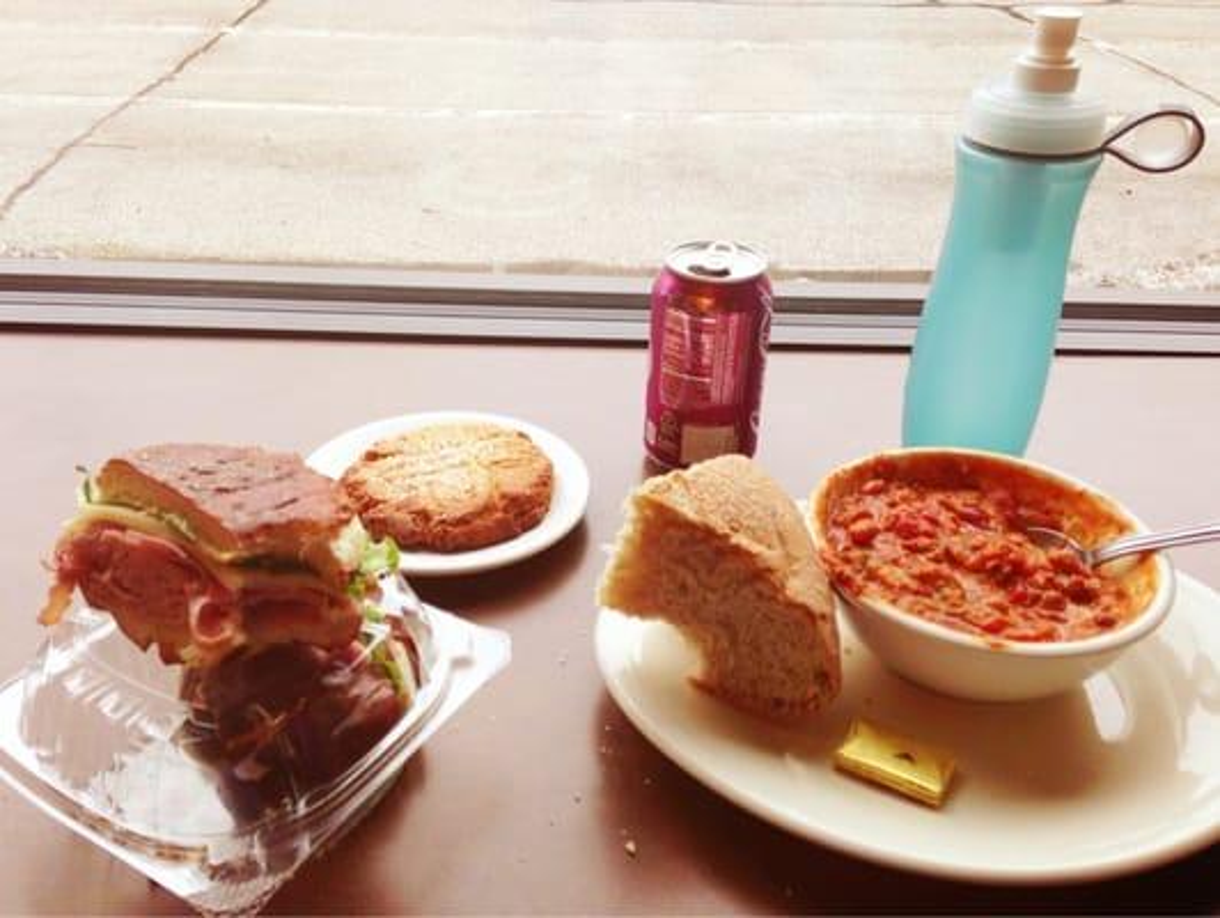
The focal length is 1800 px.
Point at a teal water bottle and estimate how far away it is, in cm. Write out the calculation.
Location: (1010, 246)
Endpoints: (955, 444), (1074, 12)
Apparent size = √((1074 − 955)² + (444 − 12)²) = 448 px
Physical size ≈ 22.2 cm
Depth = focal length × physical size / apparent size = 1800 × 22.2 / 448 = 89.2 cm
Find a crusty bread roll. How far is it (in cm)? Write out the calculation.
Location: (732, 584)
Endpoints: (654, 478), (822, 705)
Apparent size = √((822 − 654)² + (705 − 478)²) = 282 px
Physical size ≈ 11.9 cm
Depth = focal length × physical size / apparent size = 1800 × 11.9 / 282 = 76.0 cm
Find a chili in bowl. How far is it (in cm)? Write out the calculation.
Location: (980, 572)
Endpoints: (810, 512), (1159, 623)
Apparent size = √((1159 − 810)² + (623 − 512)²) = 366 px
Physical size ≈ 15.7 cm
Depth = focal length × physical size / apparent size = 1800 × 15.7 / 366 = 77.2 cm
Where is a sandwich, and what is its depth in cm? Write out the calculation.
Location: (219, 554)
Endpoints: (63, 540), (393, 563)
Apparent size = √((393 − 63)² + (563 − 540)²) = 331 px
Physical size ≈ 13.0 cm
Depth = focal length × physical size / apparent size = 1800 × 13.0 / 331 = 70.7 cm
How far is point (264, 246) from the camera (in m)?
1.187
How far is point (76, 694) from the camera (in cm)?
73.3
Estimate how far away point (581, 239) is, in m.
1.222
